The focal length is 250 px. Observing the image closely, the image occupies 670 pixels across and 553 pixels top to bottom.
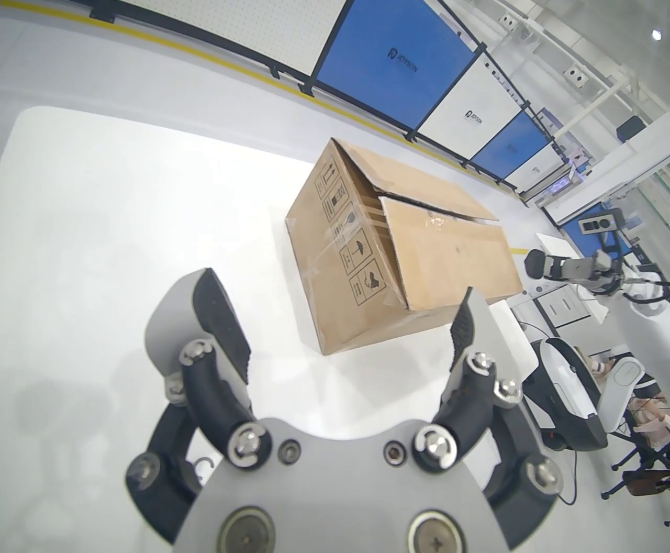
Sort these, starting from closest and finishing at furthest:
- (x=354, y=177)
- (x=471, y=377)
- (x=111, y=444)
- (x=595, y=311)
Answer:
(x=471, y=377)
(x=111, y=444)
(x=354, y=177)
(x=595, y=311)

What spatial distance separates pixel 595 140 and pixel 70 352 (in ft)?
22.924

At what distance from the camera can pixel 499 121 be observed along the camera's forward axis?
306.9cm

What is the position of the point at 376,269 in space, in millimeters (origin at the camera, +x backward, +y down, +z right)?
(-254, -7, 35)

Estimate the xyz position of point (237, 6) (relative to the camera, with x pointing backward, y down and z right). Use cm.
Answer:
(-155.7, -183.5, -71.5)

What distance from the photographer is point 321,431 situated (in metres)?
0.295

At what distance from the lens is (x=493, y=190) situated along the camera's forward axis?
13.093 ft

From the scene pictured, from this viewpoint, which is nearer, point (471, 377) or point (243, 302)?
point (471, 377)

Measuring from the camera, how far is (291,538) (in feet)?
0.145

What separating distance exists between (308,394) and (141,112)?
5.154 ft

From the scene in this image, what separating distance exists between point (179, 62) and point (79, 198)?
190.5 centimetres

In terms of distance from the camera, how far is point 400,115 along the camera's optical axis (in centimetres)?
269.1

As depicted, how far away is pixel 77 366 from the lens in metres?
0.209

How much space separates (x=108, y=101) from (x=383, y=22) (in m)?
2.000

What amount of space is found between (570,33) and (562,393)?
21.353 ft

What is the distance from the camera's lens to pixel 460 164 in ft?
12.201

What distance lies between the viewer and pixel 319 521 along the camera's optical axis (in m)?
0.046

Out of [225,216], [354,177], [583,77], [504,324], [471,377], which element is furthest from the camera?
[583,77]

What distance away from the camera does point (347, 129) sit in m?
2.271

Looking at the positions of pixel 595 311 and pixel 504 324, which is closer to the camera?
pixel 504 324

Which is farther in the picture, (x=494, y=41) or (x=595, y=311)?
(x=494, y=41)

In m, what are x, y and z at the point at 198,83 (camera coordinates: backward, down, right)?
(-1.480, -1.203, -0.900)

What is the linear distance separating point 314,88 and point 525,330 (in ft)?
9.540
